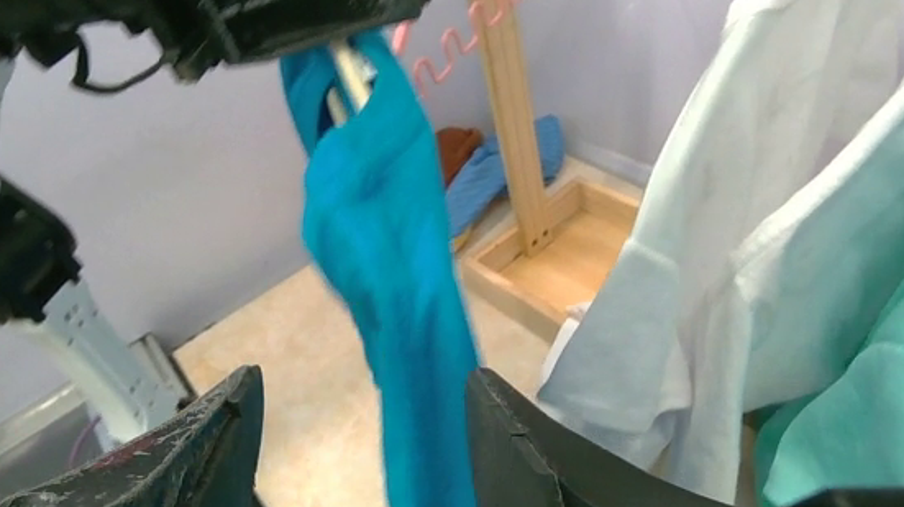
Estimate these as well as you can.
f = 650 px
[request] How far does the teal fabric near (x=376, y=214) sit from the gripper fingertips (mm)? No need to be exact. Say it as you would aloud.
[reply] Sixty millimetres.
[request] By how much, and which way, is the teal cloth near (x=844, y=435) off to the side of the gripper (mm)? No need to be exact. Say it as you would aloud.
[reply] Right by two hundred forty-seven millimetres.
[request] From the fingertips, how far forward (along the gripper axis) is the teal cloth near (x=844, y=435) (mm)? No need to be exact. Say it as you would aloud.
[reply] Seventy-three millimetres.
